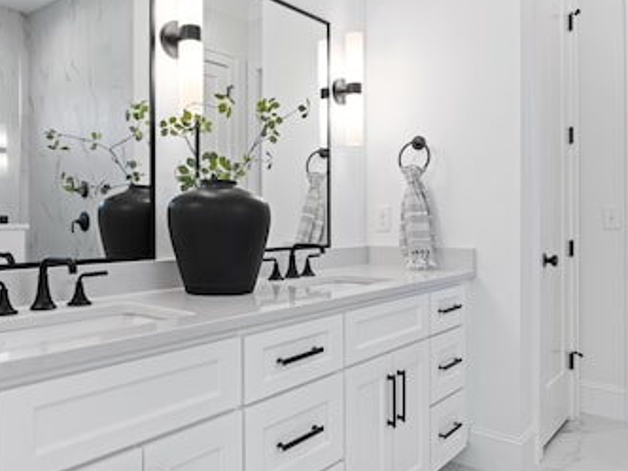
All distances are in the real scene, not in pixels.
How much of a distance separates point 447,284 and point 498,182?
1.63 feet

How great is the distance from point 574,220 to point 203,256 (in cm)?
226

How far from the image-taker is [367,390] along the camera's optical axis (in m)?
1.82

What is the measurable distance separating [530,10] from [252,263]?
167cm

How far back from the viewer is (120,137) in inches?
68.2

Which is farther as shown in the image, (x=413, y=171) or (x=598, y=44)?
(x=598, y=44)

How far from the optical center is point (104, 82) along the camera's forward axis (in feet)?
5.56

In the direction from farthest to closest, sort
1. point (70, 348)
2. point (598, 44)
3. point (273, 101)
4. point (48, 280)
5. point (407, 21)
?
point (598, 44), point (407, 21), point (273, 101), point (48, 280), point (70, 348)

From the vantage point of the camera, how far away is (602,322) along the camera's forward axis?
127 inches

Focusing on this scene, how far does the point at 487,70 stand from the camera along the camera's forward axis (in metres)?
2.50

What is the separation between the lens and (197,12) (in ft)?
6.09

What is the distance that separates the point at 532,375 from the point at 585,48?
5.89 ft

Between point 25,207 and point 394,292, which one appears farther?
point 394,292

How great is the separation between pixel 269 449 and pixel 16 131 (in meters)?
1.04

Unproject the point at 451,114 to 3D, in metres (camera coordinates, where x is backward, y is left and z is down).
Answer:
(-2.60, -0.58, -0.52)

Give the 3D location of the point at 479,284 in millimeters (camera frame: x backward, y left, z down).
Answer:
(-2542, -678, 203)

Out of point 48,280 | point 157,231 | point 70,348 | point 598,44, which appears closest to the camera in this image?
point 70,348

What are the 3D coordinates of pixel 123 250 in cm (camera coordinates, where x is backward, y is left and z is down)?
(-174, 57, 4)

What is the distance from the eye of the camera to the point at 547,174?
111 inches

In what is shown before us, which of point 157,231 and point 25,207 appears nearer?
point 25,207

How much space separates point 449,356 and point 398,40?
1416 millimetres

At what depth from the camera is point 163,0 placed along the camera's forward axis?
1.86m

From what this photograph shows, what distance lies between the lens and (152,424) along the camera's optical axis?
1143 millimetres
